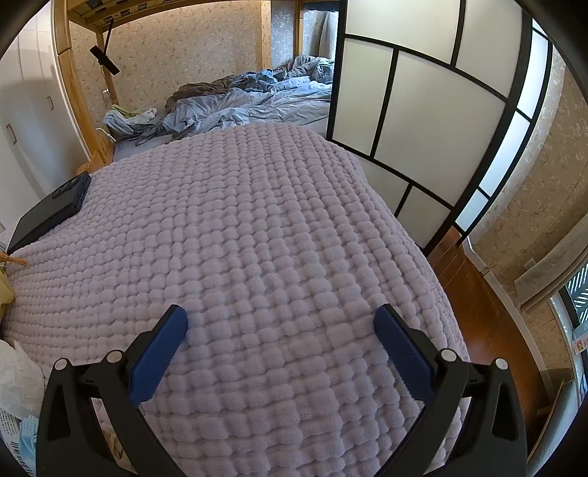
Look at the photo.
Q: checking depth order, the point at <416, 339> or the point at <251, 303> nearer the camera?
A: The point at <416, 339>.
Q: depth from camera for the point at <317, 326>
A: 11.4cm.
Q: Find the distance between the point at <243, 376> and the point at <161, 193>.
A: 16.3cm.
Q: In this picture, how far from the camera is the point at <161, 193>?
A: 17.7cm.
